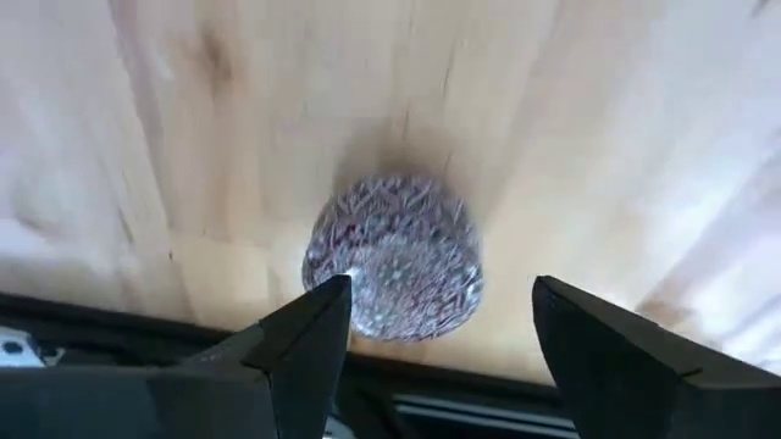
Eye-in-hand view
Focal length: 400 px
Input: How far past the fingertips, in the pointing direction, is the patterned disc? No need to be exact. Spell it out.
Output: one inch
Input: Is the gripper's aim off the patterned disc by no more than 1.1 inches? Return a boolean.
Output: true
